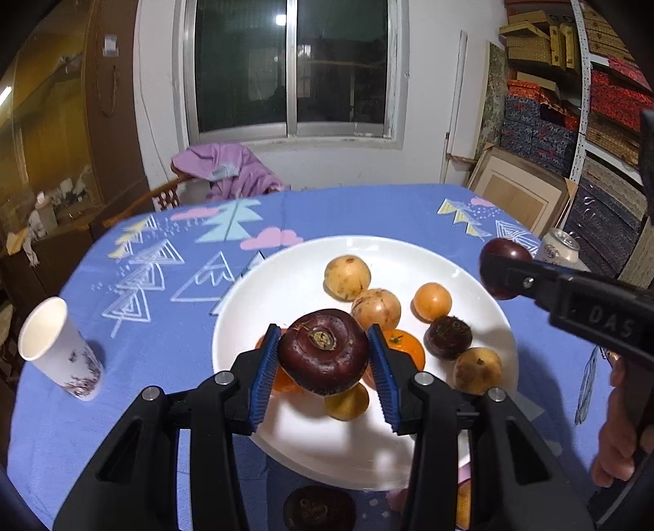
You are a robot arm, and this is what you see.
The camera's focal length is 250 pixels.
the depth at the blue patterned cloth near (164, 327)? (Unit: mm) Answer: 221 mm
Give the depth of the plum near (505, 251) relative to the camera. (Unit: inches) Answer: 4.8 in
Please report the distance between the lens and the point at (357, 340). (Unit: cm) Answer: 10.9 cm
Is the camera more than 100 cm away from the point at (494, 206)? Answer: nope
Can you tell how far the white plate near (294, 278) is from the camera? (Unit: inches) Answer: 10.2 in
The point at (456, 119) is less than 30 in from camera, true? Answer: nope
